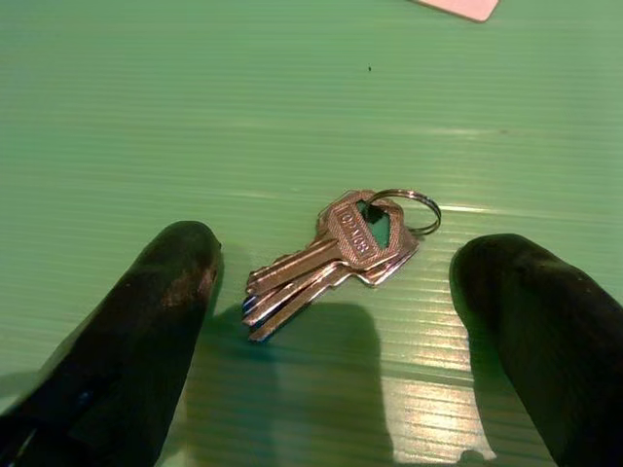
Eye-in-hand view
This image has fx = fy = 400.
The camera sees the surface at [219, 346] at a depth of 107 mm.
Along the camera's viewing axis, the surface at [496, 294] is 93 mm out.
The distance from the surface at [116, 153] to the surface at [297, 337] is 94 mm.
